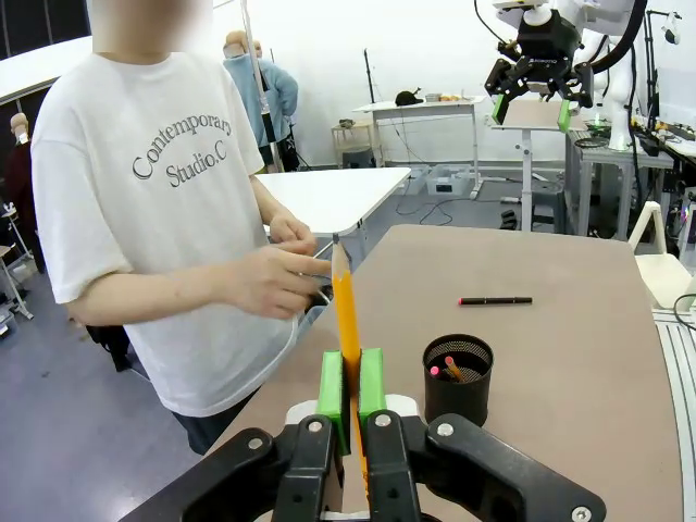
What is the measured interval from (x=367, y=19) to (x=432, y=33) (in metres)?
0.738

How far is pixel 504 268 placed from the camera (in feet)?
2.497

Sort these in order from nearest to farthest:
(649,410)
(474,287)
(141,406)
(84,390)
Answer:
(649,410) < (474,287) < (141,406) < (84,390)

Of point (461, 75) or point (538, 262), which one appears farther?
point (461, 75)

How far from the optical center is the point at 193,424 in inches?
28.09

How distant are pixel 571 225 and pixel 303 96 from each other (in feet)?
11.387

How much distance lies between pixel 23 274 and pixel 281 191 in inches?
178.85

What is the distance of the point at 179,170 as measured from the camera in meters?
0.518

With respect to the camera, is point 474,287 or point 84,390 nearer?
point 474,287

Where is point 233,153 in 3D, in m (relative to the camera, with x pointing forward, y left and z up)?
(0.610, 0.192, 0.191)

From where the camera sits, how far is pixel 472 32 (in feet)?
11.167

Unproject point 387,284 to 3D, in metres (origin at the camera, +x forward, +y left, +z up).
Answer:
(0.777, -0.073, -0.027)

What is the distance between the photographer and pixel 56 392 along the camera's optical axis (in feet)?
6.533

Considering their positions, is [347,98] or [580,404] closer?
[580,404]

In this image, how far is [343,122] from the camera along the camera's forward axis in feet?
14.065

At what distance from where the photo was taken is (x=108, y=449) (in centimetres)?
158.4

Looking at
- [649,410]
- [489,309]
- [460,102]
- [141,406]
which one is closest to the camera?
[649,410]

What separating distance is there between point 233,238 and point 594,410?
0.593 metres

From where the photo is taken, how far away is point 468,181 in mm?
3797

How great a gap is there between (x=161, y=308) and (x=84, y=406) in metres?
2.108

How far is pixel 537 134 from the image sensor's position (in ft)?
12.421

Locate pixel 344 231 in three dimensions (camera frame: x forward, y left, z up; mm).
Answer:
(1044, 17, 105)

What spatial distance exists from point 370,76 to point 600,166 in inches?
103.93
